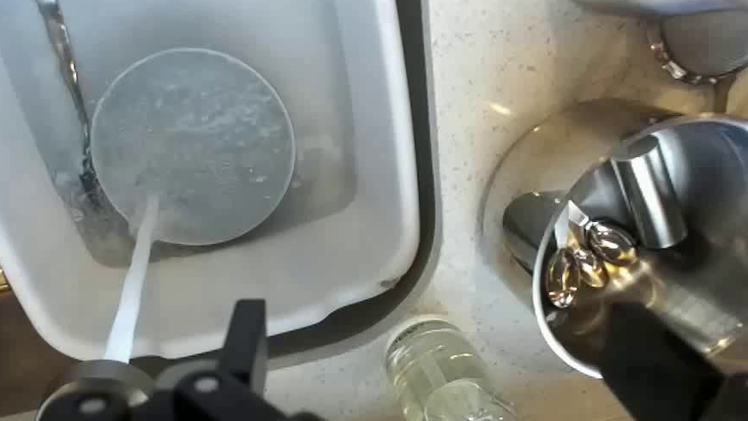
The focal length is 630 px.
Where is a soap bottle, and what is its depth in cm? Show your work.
Location: (448, 394)
Opposite edges: (404, 420), (490, 380)
Size in the image = sqrt((490 - 404)**2 + (420 - 380)**2) = 95 px
Real size ~ 6.5 cm
Distance from the camera = focal length * real size / size in the image = 630 * 6.5 / 95 = 43.1 cm
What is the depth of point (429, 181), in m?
0.47
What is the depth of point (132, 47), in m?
0.56
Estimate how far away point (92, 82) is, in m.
0.57
